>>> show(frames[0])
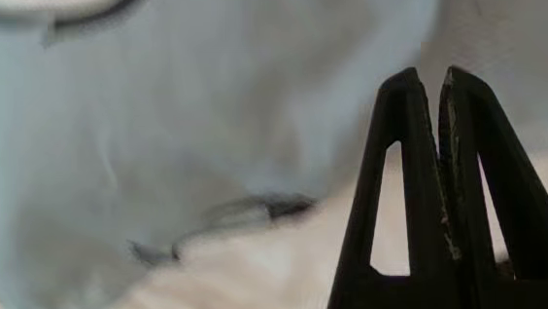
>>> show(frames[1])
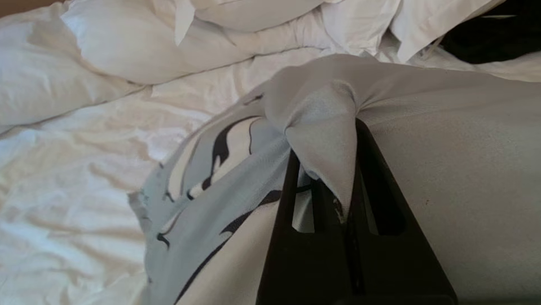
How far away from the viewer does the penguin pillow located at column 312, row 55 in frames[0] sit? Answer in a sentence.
The depth is 18.4 cm.
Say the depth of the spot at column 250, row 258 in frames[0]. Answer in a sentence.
That's 33.4 cm.
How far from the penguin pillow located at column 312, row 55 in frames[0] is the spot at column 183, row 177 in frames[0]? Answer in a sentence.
The distance is about 6.7 cm.
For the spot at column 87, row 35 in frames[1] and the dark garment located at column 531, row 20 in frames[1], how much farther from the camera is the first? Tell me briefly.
29.3 cm farther.
